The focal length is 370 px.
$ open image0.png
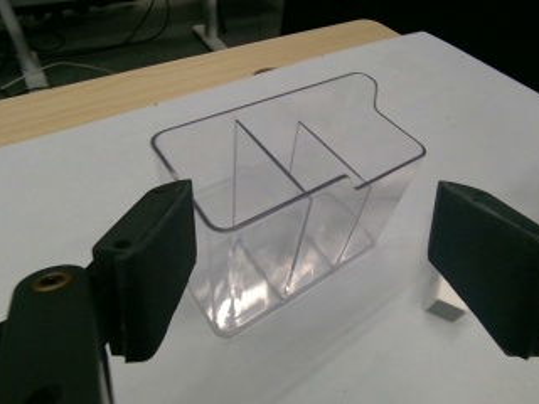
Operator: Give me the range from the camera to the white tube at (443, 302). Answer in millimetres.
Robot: about 207 mm
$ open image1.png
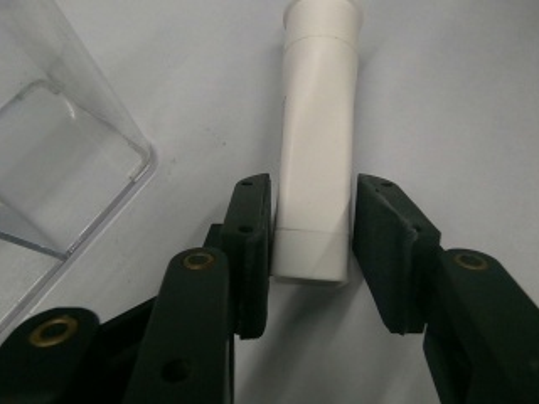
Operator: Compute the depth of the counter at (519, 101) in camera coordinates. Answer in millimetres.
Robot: about 125 mm
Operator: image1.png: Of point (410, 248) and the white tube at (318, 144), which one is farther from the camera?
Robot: the white tube at (318, 144)
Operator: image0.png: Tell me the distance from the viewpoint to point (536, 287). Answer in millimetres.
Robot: about 70 mm
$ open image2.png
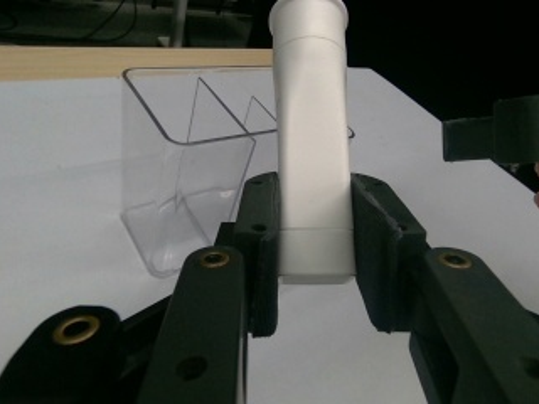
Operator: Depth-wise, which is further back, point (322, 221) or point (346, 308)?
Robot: point (346, 308)
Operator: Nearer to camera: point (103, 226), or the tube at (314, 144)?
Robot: the tube at (314, 144)
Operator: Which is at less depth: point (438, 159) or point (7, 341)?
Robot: point (7, 341)
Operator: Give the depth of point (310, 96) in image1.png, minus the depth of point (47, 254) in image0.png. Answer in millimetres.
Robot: -135 mm
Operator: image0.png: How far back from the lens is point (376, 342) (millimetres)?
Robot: about 207 mm
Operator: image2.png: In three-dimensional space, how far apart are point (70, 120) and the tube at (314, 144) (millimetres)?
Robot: about 267 mm
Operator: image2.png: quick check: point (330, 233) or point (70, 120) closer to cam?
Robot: point (330, 233)
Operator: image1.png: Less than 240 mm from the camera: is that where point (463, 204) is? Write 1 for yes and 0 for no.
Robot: 1
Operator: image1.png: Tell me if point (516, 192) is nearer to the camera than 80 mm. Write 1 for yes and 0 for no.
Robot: 0
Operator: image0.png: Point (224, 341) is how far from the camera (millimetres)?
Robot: about 202 mm
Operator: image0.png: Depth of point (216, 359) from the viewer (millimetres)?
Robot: about 195 mm
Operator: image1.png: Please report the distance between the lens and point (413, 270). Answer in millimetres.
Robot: about 69 mm
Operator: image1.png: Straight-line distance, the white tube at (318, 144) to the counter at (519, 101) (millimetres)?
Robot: about 87 mm
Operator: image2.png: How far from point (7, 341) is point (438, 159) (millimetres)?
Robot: about 431 mm
